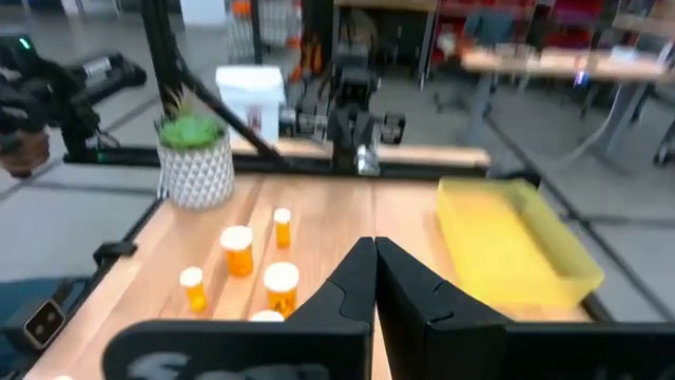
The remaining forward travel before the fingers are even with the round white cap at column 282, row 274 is 28.3 cm.
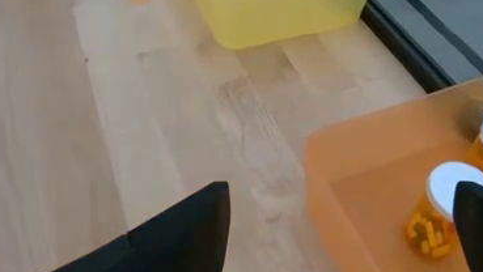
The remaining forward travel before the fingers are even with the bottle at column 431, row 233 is 16.8 cm.
